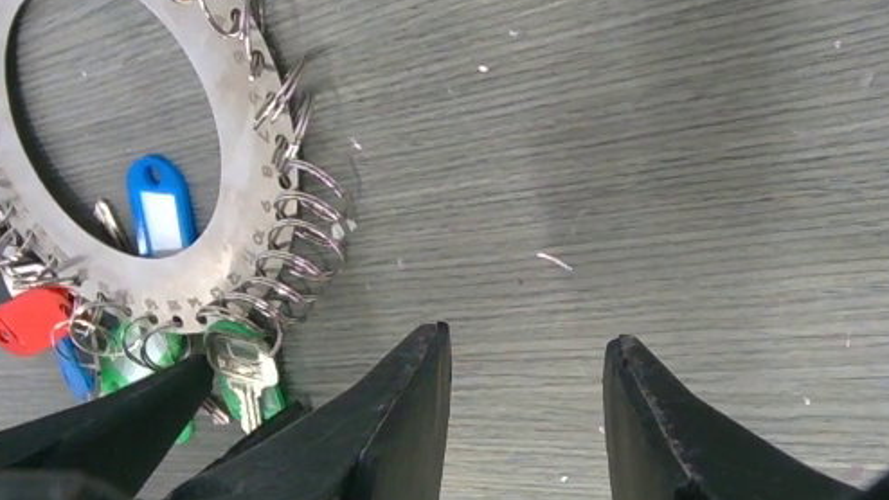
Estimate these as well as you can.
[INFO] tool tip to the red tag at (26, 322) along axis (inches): 3.3
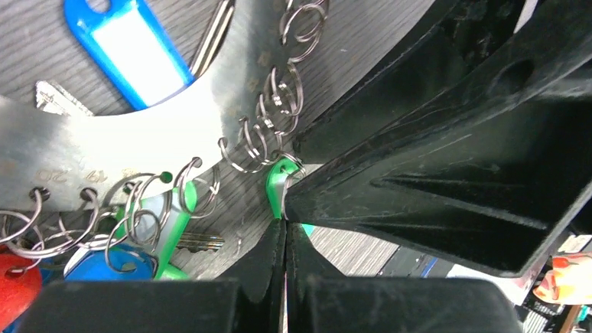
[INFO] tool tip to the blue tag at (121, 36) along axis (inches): 0.3
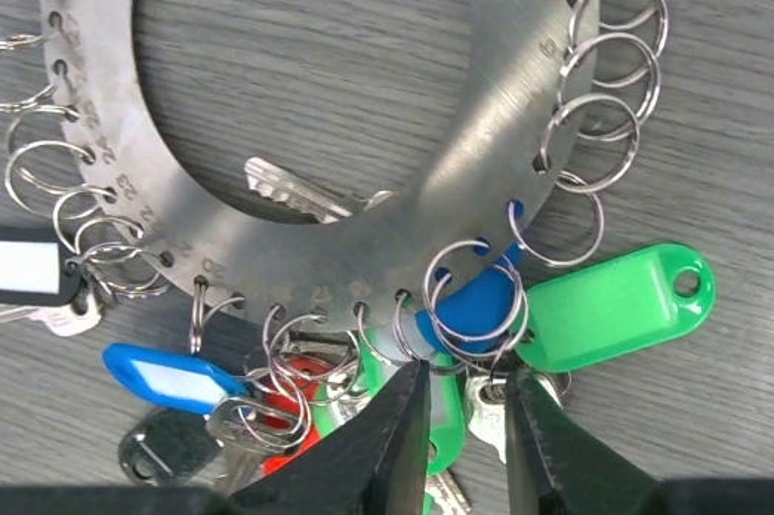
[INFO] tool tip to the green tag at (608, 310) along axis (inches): 0.4
